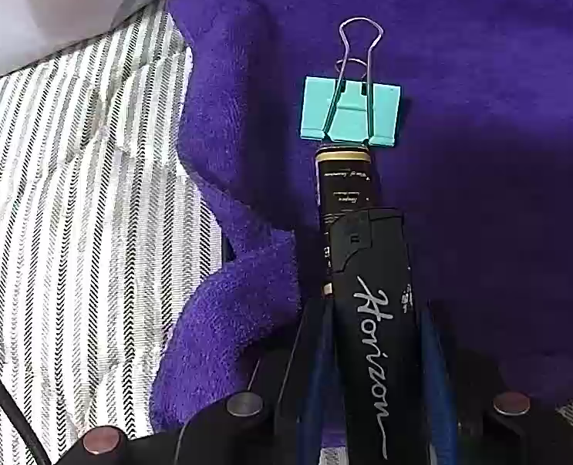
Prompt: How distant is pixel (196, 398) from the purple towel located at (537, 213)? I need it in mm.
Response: 159 mm

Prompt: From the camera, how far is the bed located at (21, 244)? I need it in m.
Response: 0.193 m

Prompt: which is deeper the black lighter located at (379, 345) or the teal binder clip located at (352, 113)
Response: the teal binder clip

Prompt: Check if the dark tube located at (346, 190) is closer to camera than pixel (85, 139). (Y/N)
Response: Y

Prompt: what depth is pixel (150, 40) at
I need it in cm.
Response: 24.4 cm

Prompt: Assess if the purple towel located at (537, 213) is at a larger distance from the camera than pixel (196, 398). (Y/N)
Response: Y

